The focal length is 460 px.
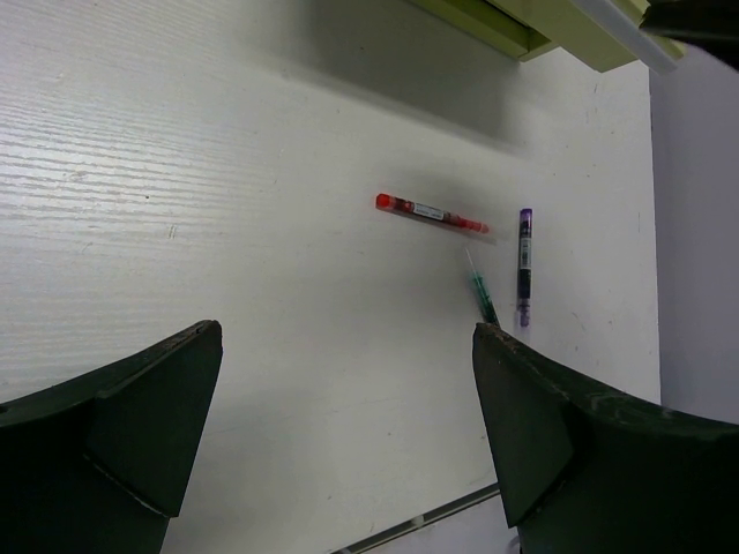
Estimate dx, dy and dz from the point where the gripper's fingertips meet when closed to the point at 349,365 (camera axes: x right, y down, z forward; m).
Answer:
(-0.002, 0.039, 0.155)

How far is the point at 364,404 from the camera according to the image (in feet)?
1.020

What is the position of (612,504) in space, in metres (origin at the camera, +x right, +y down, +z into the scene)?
(0.037, 0.033, 0.067)

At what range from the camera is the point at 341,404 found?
11.78 inches

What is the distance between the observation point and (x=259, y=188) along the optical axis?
0.880 feet

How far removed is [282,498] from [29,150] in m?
0.226

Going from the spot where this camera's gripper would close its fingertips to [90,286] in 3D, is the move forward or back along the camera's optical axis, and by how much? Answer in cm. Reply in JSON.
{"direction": "forward", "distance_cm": 6.5}

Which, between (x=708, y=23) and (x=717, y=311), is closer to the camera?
(x=708, y=23)

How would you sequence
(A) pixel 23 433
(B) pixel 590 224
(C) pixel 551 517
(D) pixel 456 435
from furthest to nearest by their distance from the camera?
(B) pixel 590 224 > (D) pixel 456 435 > (C) pixel 551 517 > (A) pixel 23 433

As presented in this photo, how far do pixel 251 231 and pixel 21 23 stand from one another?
138 millimetres

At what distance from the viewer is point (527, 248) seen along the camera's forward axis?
425 millimetres

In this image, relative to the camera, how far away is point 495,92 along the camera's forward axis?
412 millimetres

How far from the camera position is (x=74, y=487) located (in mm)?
75

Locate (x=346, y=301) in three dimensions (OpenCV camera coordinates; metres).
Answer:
(-0.009, 0.014, 0.304)

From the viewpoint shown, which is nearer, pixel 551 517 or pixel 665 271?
pixel 551 517

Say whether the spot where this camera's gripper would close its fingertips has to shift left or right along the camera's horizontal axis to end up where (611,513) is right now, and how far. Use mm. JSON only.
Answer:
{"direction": "right", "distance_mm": 43}

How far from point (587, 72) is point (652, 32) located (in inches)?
13.89

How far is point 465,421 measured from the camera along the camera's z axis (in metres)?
0.374

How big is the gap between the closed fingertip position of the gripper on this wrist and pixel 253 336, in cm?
12.9

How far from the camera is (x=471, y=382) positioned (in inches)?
14.95

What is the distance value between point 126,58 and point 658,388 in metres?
0.711

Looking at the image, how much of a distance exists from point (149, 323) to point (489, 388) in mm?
176

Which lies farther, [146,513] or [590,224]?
[590,224]

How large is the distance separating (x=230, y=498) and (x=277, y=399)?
59 mm

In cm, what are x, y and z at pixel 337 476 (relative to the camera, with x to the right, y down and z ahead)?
(-1.5, 12.8, 29.6)

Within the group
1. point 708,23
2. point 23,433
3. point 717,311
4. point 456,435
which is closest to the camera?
point 23,433

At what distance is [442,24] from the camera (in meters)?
0.370
